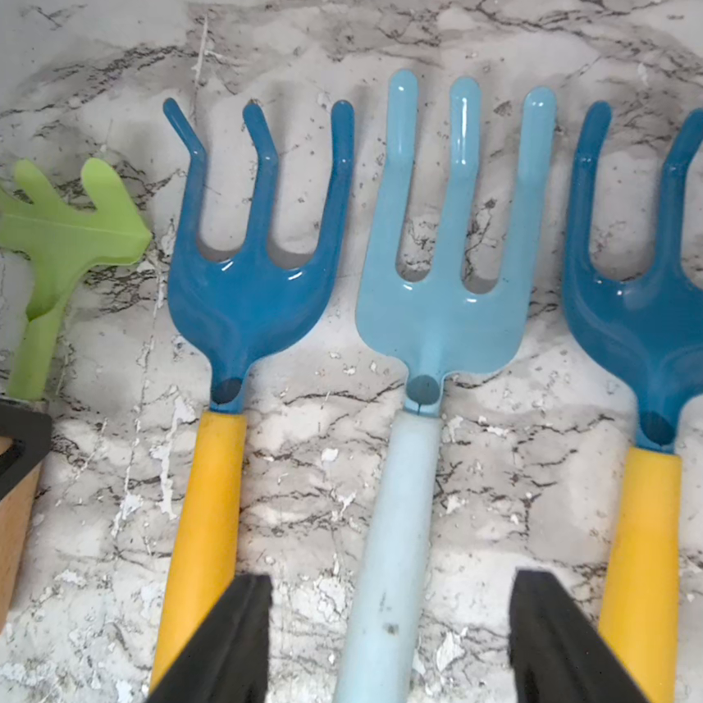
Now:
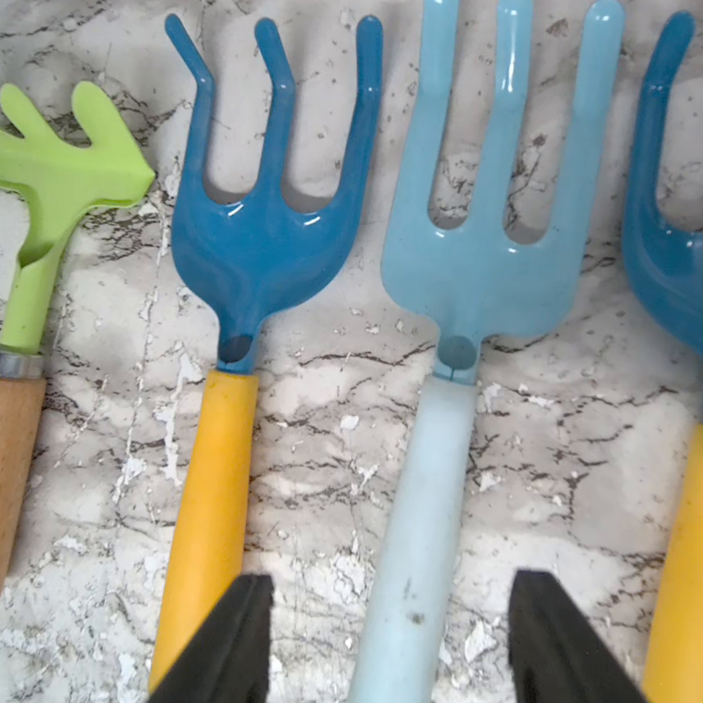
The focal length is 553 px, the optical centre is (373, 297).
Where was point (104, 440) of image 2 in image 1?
[103, 478]
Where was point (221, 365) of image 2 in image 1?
[214, 406]
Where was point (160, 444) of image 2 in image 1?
[156, 480]
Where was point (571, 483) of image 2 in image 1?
[526, 503]
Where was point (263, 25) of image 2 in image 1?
[250, 106]
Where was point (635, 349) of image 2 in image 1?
[576, 382]
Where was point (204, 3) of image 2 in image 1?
[197, 85]
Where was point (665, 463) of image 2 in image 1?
[606, 482]
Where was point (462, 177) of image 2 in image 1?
[425, 235]
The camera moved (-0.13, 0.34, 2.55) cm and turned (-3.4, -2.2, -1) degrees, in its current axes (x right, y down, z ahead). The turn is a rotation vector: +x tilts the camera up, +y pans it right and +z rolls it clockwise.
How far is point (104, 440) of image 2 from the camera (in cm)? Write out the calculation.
Same point in image 1: (103, 478)
Lens distortion: small, but non-square pixels can throw off triangulation
Estimated depth ~ 20.9 cm
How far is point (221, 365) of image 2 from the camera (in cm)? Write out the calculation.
Same point in image 1: (214, 406)
Lens distortion: small, but non-square pixels can throw off triangulation
Estimated depth ~ 18.4 cm
